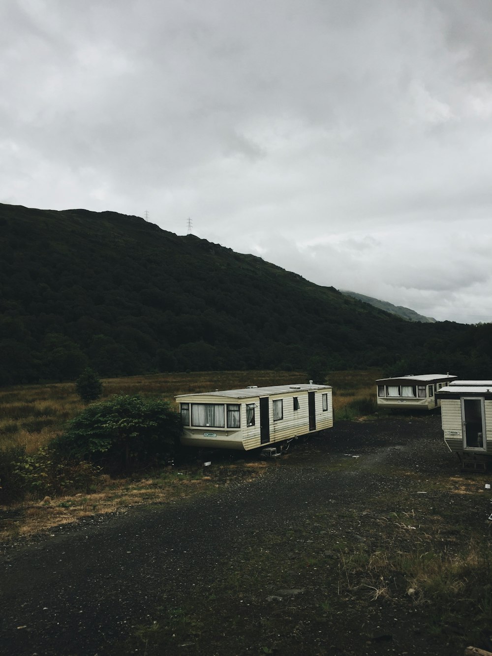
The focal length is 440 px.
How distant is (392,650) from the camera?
5.77 m

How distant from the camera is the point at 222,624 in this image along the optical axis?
642 centimetres

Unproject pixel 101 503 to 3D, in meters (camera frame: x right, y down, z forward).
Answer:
(-4.13, 5.02, 12.55)

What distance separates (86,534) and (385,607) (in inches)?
268

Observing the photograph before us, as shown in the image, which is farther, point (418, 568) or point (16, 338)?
point (16, 338)

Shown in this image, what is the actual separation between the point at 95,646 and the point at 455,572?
18.9 feet

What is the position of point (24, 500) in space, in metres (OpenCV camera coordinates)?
(-6.43, 5.02, 12.77)

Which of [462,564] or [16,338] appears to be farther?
[16,338]

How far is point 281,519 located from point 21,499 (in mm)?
7686

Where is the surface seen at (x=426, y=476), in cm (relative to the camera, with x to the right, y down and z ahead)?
(616, 505, 1497)

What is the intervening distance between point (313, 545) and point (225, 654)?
12.6ft

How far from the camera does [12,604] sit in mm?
7172

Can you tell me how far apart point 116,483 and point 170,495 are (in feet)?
8.85

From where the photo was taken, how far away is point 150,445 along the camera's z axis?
17.2m

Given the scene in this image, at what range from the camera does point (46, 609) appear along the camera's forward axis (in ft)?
23.0

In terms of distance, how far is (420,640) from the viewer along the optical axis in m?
5.96

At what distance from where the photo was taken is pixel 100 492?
1373cm

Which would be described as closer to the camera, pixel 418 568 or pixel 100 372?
pixel 418 568

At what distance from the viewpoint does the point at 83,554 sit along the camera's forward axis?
9.06 m

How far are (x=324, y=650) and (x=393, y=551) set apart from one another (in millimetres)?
3524

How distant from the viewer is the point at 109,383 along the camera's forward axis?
55844mm

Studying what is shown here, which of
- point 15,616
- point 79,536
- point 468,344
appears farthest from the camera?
point 468,344

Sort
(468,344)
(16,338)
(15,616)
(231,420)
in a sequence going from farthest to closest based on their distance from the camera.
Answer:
1. (16,338)
2. (468,344)
3. (231,420)
4. (15,616)
